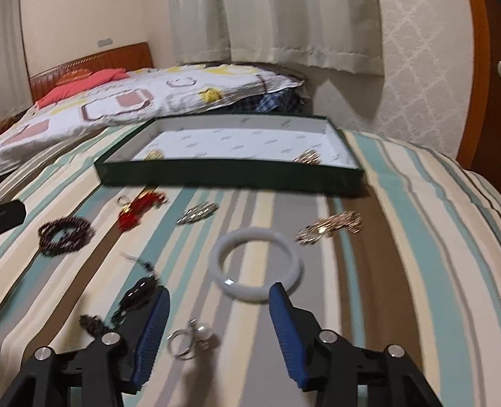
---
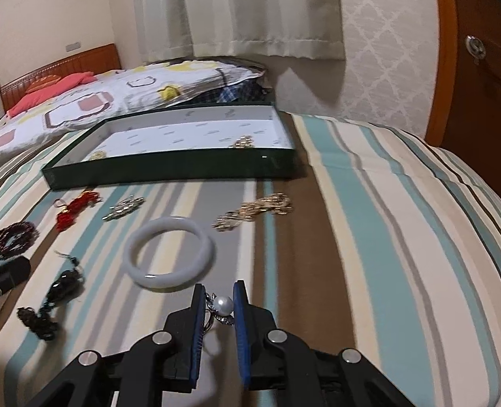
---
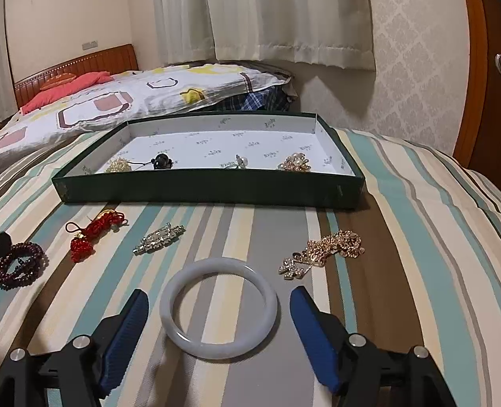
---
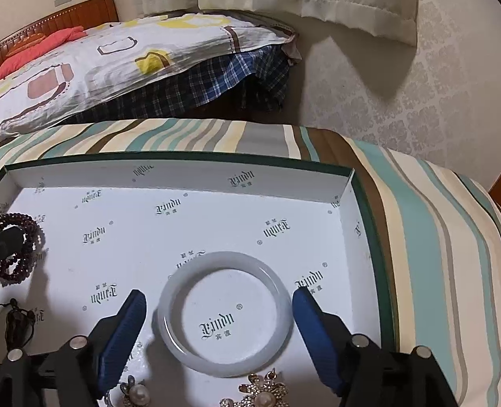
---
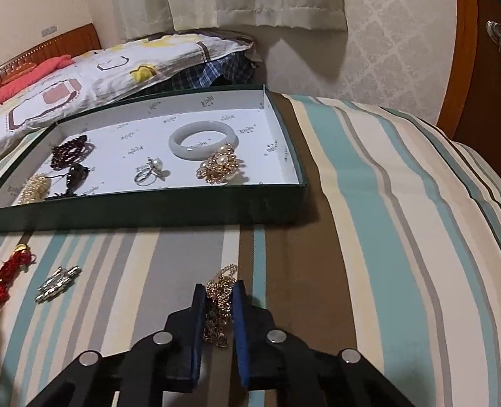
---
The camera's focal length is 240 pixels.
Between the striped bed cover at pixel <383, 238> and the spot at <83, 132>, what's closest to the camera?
The striped bed cover at pixel <383, 238>.
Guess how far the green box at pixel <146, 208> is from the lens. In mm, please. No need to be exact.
~149 mm.
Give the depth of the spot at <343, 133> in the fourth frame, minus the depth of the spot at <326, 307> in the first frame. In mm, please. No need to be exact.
591 mm.
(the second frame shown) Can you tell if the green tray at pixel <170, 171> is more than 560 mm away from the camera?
No.
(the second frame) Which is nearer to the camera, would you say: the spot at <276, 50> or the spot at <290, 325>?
The spot at <290, 325>.
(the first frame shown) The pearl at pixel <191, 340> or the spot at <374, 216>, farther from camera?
The spot at <374, 216>.
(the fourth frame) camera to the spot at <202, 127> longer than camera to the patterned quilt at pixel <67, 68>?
No.
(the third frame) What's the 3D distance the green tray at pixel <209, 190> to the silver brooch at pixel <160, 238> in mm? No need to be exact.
~63 mm.
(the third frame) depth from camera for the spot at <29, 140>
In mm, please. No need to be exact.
~461 mm.
